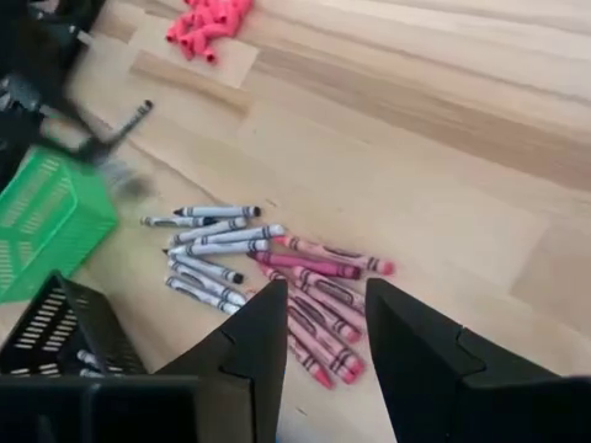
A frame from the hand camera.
The depth gap between point [539, 204] and the farther point [86, 213] is 0.14 m.
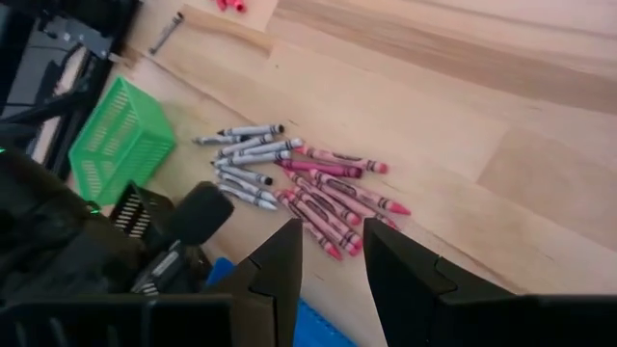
The depth gap between point [501, 104] and the farther point [202, 78] is 0.18 m.
